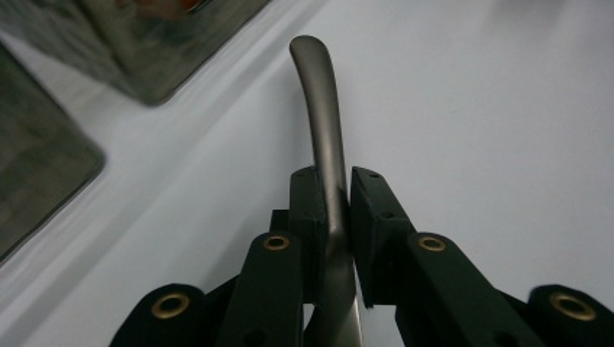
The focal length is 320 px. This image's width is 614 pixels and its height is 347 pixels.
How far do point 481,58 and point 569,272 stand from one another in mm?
126

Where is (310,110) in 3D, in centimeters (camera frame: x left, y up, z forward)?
(-0.1, 2.3, 11.5)

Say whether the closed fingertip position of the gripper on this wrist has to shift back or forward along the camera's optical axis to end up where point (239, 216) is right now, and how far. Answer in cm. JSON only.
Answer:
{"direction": "forward", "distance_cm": 2.5}

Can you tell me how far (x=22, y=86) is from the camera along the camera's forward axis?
10.3 cm

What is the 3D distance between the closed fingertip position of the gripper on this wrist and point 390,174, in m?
0.048

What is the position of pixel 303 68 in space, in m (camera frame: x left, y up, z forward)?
(0.002, 0.042, 0.127)

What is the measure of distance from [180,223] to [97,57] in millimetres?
89

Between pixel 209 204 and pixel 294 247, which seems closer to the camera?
pixel 294 247

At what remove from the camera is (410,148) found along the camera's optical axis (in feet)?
0.517

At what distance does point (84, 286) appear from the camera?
4.82 inches

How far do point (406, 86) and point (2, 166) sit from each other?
0.597ft

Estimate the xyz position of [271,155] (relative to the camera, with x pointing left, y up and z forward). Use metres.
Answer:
(0.017, 0.009, 0.153)

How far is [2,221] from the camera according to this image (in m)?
0.117

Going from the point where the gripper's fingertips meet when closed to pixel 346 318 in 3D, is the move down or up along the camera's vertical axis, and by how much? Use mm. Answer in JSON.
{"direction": "down", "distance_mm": 30}

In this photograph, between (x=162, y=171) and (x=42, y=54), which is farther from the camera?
(x=42, y=54)

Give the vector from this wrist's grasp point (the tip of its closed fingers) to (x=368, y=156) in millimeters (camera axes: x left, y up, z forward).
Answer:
(-21, 16, 41)

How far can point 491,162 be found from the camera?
6.10 inches

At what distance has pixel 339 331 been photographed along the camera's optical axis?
79 millimetres

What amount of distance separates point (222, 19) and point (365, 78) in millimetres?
87

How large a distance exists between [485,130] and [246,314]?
16.0cm

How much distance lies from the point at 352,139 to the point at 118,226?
0.114 metres

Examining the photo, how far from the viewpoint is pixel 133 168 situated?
148 millimetres

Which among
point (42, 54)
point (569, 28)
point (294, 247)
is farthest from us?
point (569, 28)

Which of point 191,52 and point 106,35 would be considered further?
point 191,52

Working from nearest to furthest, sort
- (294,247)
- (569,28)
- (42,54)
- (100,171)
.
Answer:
(294,247) < (100,171) < (42,54) < (569,28)

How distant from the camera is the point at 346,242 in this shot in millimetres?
90

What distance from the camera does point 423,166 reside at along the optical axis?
15.3 centimetres
